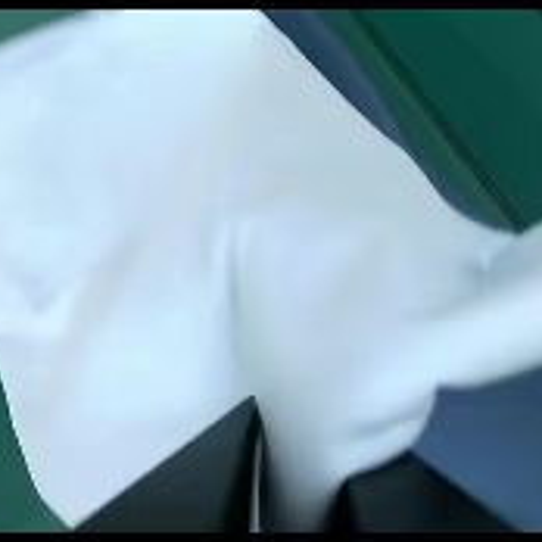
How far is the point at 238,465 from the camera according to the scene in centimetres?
13.6

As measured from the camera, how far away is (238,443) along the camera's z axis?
139 mm

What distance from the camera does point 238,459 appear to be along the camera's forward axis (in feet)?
0.448

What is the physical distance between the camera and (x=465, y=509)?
10.8 centimetres

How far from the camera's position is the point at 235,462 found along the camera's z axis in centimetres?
13.4

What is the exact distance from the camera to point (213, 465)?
12.6 cm

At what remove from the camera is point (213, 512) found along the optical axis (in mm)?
114

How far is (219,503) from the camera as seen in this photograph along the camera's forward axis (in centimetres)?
11.8
